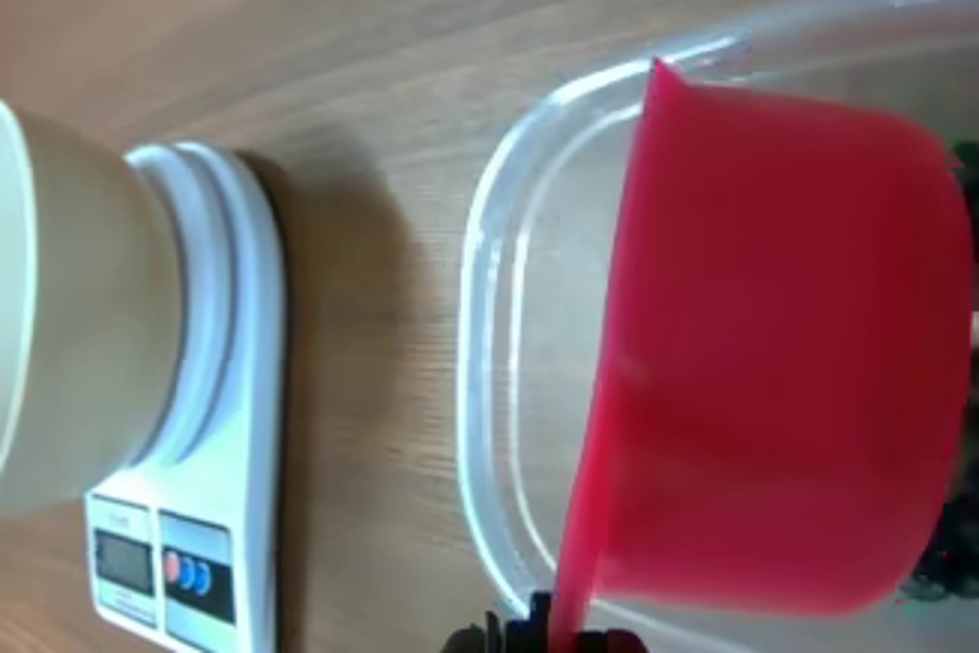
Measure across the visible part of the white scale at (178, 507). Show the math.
Real size ≈ 21.5 cm
Edges: (178, 652), (196, 146)
Apparent size = √((196 − 178)² + (652 − 146)²) = 506 px
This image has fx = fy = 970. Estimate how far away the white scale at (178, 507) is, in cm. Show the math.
Depth = focal length × real size ÷ apparent size = 970 × 21.5 ÷ 506 = 41.2 cm
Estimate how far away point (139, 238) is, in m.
0.36
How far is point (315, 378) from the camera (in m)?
0.39
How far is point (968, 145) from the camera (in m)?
0.19
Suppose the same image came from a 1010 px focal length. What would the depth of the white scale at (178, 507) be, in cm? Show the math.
Depth = focal length × real size ÷ apparent size = 1010 × 21.5 ÷ 506 = 42.9 cm
